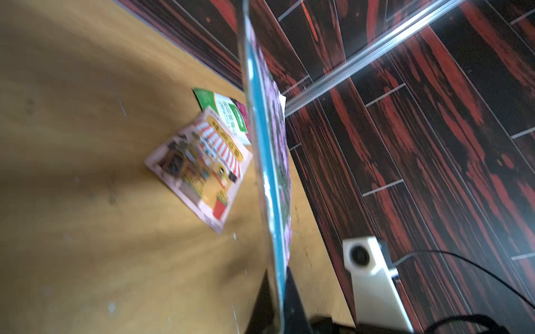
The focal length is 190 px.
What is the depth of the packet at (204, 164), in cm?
25.6
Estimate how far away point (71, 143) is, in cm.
14.8
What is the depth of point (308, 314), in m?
0.333
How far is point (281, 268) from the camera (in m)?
0.068
